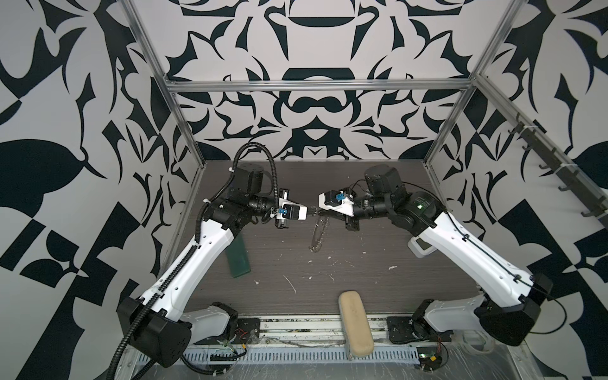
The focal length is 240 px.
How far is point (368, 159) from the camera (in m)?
1.265
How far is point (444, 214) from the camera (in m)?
0.471
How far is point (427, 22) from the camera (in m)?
0.793
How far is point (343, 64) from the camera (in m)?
0.904
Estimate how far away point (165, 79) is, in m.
0.915
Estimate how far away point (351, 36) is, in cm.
83.1
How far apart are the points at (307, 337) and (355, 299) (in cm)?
19.1
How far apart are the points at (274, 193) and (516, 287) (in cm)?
46.1
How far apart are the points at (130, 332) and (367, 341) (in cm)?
61.8
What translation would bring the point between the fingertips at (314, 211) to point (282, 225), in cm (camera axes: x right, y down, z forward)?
-8.0, 2.7, -5.5
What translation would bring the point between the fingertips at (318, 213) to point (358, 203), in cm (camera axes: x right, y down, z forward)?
8.9, -3.4, -8.2
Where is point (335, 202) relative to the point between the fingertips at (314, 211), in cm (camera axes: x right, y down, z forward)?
4.1, -3.3, -12.4
